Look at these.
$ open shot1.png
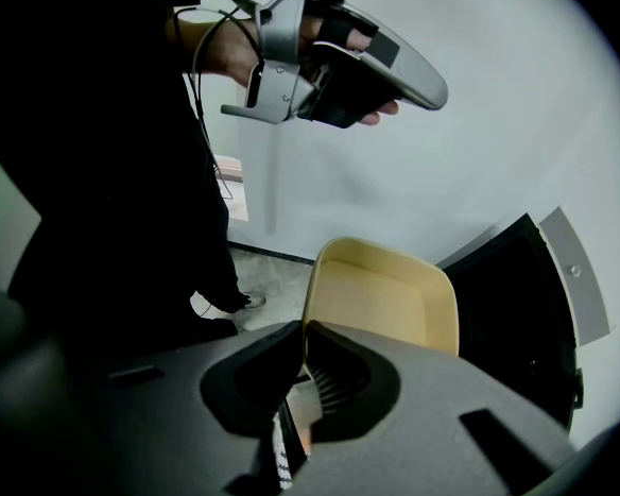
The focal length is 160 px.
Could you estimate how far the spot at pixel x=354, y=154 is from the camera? 483 millimetres
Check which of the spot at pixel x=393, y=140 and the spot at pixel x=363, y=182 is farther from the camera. The spot at pixel x=363, y=182
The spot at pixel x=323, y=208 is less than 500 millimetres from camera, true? No
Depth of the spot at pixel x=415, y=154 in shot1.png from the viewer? 445 millimetres
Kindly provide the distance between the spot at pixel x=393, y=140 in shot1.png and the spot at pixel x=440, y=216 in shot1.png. 457 millimetres
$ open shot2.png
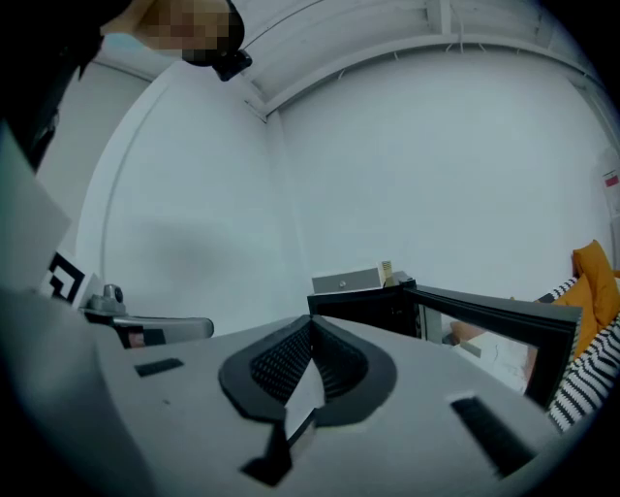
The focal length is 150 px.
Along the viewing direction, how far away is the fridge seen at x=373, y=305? 435 millimetres
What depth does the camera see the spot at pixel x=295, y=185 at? 1047 millimetres
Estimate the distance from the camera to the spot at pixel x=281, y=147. 1118 millimetres
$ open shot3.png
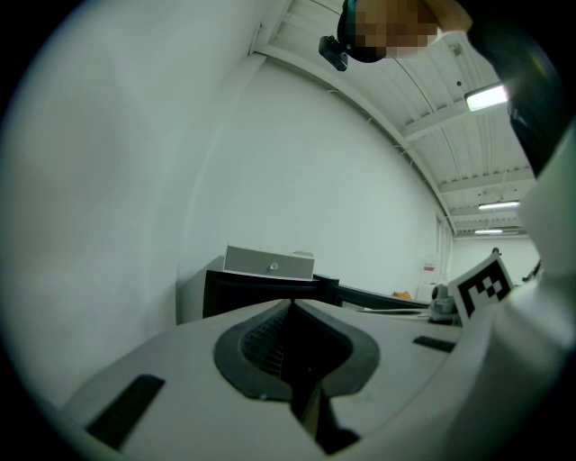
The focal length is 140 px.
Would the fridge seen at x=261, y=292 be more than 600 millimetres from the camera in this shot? No
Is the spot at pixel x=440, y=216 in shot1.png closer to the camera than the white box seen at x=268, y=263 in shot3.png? No
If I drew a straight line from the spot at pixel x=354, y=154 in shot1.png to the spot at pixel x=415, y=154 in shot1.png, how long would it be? 213 millimetres
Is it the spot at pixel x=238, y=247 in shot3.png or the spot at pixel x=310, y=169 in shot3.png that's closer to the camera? The spot at pixel x=238, y=247 in shot3.png
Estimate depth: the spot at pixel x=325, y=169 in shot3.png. 914 millimetres
